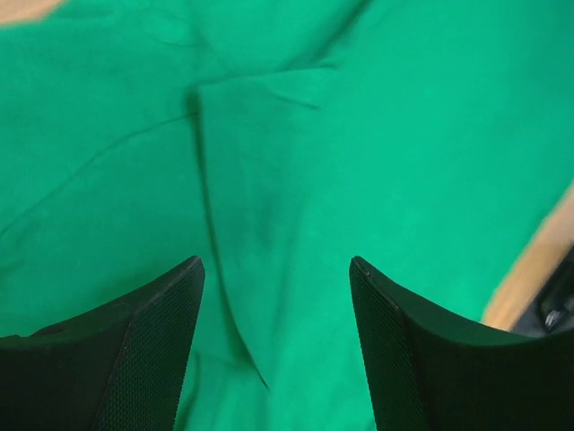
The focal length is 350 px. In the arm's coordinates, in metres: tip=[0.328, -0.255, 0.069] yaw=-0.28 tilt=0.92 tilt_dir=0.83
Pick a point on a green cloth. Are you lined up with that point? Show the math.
Green cloth: at (272, 139)
Going straight down, the gripper lands at: (232, 242)
Gap right in the image ≈ 0.024 m
Gap up in the image ≈ 0.057 m
Image right, in the arm's axes = (cos(yaw), sin(yaw)) = (cos(-0.28), sin(-0.28)) = (0.961, -0.276)
Image up, in the arm's axes = (-sin(yaw), cos(yaw)) = (0.276, 0.961)
Move = gap right × image right + gap up × image up = 0.024 × (0.961, -0.276) + 0.057 × (0.276, 0.961) = (0.039, 0.048) m
Goal = tip + move = (0.328, -0.255) + (0.039, 0.048) = (0.367, -0.207) m
Length of the move = √(0.039² + 0.048²) = 0.062 m
Lined up (within 0.02 m)? 0.062 ≥ 0.02, so no
